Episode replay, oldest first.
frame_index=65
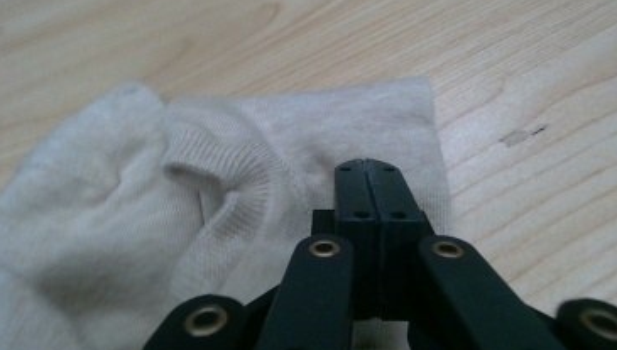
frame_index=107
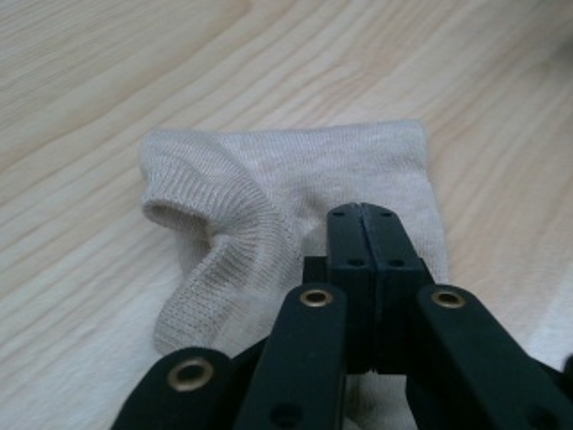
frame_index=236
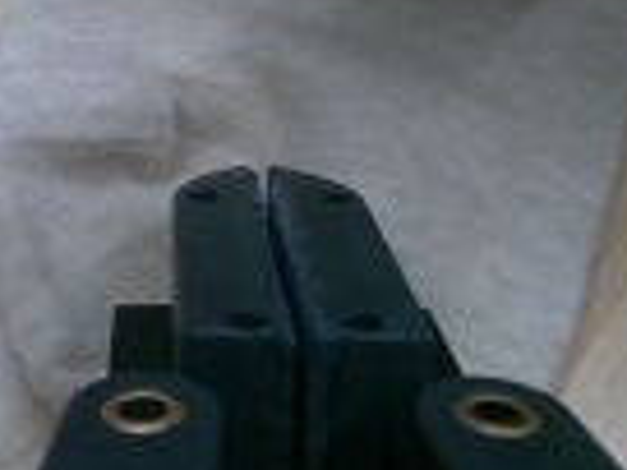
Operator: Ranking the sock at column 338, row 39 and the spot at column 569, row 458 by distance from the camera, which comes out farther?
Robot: Comparing the spot at column 569, row 458 and the sock at column 338, row 39, the more distant object is the sock at column 338, row 39.
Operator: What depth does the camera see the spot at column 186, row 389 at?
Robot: The estimated depth of the spot at column 186, row 389 from the camera is 6.8 cm.
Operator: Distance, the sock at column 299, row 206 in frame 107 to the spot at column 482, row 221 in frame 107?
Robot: The spot at column 482, row 221 in frame 107 lies at a distance from the sock at column 299, row 206 in frame 107 of about 6.3 cm.
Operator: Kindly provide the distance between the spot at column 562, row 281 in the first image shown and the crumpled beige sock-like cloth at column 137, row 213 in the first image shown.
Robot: The real-world distance between the spot at column 562, row 281 in the first image shown and the crumpled beige sock-like cloth at column 137, row 213 in the first image shown is approximately 11.9 cm.
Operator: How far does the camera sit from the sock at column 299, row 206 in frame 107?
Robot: From the lens, the sock at column 299, row 206 in frame 107 is about 9.9 cm away.
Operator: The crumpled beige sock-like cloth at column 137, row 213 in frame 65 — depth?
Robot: The range from the camera to the crumpled beige sock-like cloth at column 137, row 213 in frame 65 is 10.2 cm.
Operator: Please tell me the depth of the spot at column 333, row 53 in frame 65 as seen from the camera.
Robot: The spot at column 333, row 53 in frame 65 has a depth from the camera of 15.1 cm.
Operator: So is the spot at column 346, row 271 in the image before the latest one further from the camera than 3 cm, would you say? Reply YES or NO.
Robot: YES
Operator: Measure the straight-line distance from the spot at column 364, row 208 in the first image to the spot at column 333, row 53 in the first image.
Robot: Taking depth into account, the spot at column 364, row 208 in the first image and the spot at column 333, row 53 in the first image are 9.2 cm apart.
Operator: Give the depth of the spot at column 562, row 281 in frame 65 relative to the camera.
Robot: Measured from the camera, the spot at column 562, row 281 in frame 65 is 9.9 cm away.
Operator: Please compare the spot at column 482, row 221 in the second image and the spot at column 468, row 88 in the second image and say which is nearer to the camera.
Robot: Of the spot at column 482, row 221 in the second image and the spot at column 468, row 88 in the second image, the camera is closer to the spot at column 482, row 221 in the second image.
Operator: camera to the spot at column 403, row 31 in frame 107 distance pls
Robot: From the lens, the spot at column 403, row 31 in frame 107 is about 17.0 cm away.
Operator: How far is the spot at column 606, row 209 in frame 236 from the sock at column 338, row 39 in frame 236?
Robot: The spot at column 606, row 209 in frame 236 and the sock at column 338, row 39 in frame 236 sit about 3.8 cm from each other.
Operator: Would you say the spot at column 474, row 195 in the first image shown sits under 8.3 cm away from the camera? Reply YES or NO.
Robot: NO
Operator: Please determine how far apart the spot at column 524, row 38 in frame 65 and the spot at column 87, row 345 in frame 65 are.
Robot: Between the spot at column 524, row 38 in frame 65 and the spot at column 87, row 345 in frame 65, the distance is 17.8 cm.
